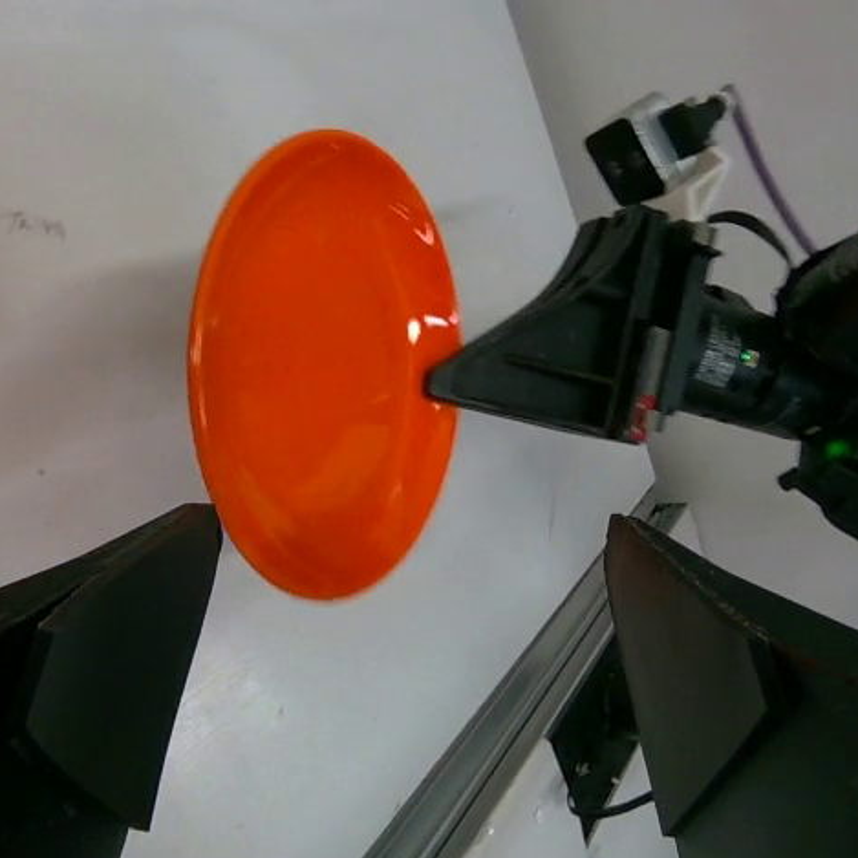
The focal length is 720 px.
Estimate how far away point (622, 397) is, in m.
0.304
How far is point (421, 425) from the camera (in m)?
0.299
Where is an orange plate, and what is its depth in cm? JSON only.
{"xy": [322, 315], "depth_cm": 24.9}
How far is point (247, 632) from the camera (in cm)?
38.2
